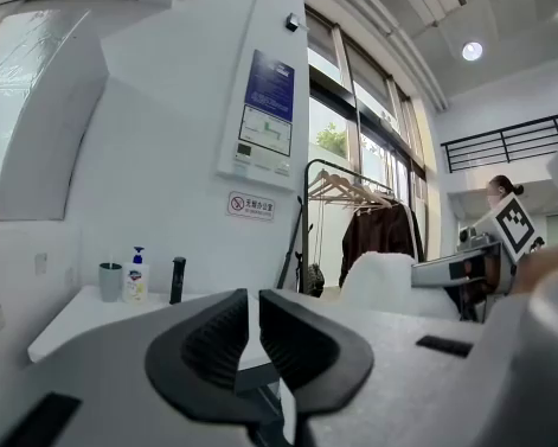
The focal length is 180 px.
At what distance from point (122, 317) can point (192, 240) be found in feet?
1.304

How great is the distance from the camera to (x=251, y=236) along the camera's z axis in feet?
2.847

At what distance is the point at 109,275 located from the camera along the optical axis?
417 millimetres

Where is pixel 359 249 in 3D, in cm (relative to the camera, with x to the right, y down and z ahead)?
(65.2, 21.7, 141.9)

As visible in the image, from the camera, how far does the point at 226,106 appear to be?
2.511 ft

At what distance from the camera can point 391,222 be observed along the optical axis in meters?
1.170

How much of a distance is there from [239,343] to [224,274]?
0.754m

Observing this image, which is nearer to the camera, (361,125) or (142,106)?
(142,106)

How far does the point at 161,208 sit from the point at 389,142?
120.11 inches

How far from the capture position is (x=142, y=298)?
0.495 m

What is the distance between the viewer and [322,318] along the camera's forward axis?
0.240ft

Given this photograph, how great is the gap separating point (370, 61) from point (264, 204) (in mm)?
4444

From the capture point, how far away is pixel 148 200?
1.966 feet

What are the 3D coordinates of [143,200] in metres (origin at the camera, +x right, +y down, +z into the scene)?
(-0.537, -0.080, 0.588)

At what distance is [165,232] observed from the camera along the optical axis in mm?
643

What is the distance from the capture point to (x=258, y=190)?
0.884m

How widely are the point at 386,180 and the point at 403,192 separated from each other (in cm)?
65.6

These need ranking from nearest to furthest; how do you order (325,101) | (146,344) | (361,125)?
(146,344), (325,101), (361,125)

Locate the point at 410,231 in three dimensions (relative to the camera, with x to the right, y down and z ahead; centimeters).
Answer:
(87.7, 7.2, 108.8)

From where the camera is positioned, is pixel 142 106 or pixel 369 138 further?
pixel 369 138

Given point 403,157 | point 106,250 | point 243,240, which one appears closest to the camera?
point 106,250

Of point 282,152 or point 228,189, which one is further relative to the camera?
point 282,152

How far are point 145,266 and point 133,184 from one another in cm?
33.5
